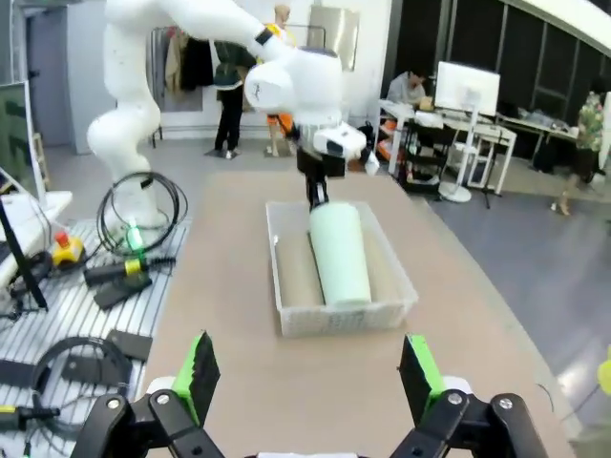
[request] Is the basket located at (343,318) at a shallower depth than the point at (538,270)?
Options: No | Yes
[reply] Yes
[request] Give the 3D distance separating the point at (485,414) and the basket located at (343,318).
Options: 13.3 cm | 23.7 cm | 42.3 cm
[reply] 42.3 cm
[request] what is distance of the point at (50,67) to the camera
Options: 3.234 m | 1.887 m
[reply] 3.234 m
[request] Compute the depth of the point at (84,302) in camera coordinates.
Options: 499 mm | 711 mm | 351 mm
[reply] 711 mm
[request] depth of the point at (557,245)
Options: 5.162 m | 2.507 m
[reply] 2.507 m
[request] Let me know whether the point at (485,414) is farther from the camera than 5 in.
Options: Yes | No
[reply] No
